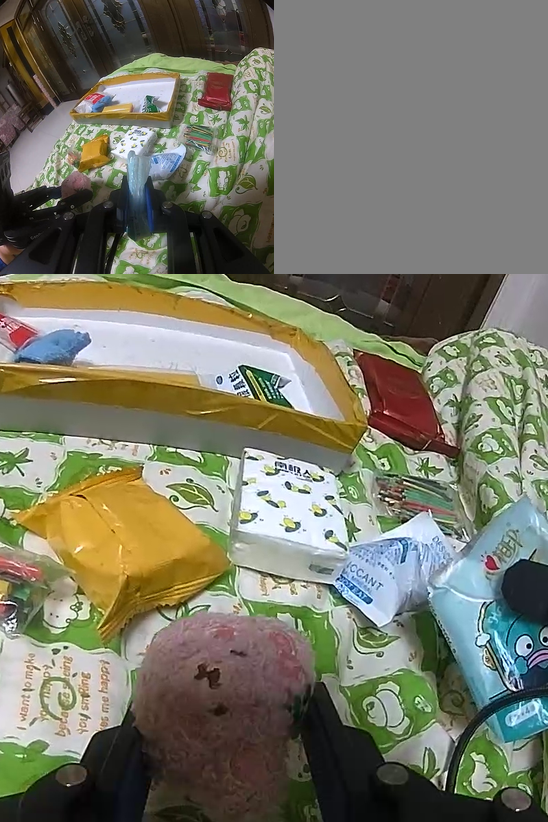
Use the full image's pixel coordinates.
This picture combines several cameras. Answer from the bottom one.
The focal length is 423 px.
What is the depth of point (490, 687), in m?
0.132
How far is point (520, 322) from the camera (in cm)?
81.3
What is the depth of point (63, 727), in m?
0.128
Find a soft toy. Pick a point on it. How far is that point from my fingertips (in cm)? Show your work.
Where the fingertips would meet: at (231, 693), depth ≈ 13.1 cm
Soft toy: at (228, 699), depth ≈ 9.5 cm
Ahead = object depth - fingertip depth = 9.5 - 13.1 = -3.6 cm
Right of the fingertips ≈ -0.1 cm
Down from the fingertips ≈ -0.8 cm
Total distance = √(ahead² + right² + down²) = √((-3.6)² + (-0.1)² + (-0.8)²) = 3.7 cm
